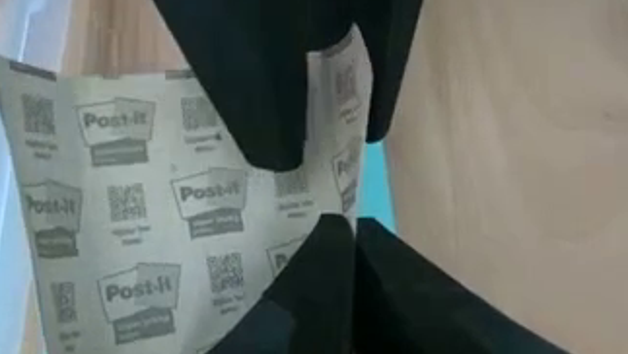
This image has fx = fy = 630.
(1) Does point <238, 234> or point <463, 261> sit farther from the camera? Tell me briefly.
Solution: I think point <463, 261>.
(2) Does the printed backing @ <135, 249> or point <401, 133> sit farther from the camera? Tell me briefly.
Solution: I think point <401, 133>.
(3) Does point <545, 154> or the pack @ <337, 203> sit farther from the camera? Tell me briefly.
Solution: I think point <545, 154>.
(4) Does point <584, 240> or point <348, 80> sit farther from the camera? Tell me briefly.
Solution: I think point <584, 240>.
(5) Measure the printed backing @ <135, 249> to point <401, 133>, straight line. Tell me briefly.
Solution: roughly 7.0 centimetres
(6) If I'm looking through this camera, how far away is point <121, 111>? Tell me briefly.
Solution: Its depth is about 11.2 centimetres.
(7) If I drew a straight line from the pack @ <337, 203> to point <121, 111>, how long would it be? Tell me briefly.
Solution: It's about 4.2 centimetres.
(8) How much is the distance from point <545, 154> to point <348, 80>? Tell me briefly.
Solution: Around 6.1 centimetres, point to point.
